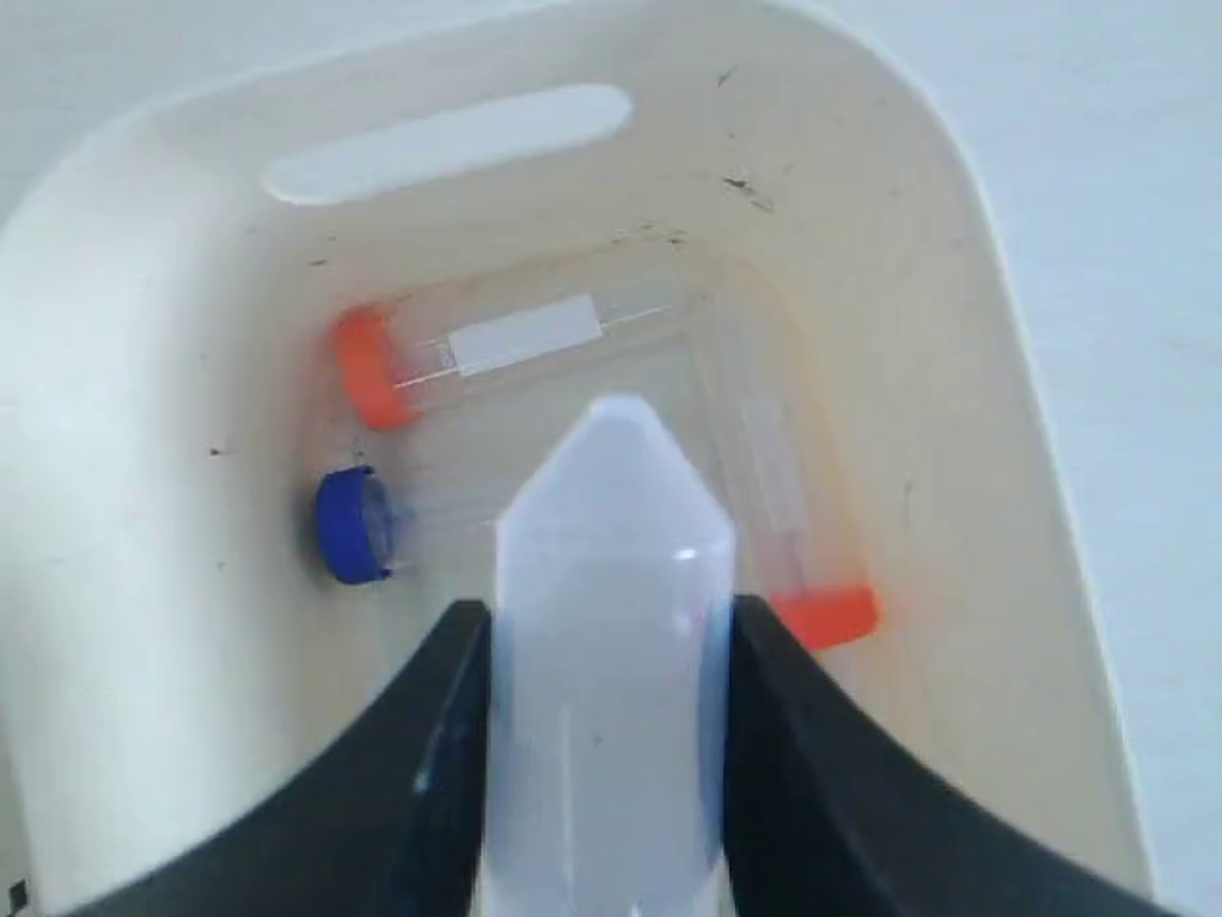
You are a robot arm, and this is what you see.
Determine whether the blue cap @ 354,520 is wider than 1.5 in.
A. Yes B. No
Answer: B
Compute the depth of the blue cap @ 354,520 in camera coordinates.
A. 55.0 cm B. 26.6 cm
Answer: B
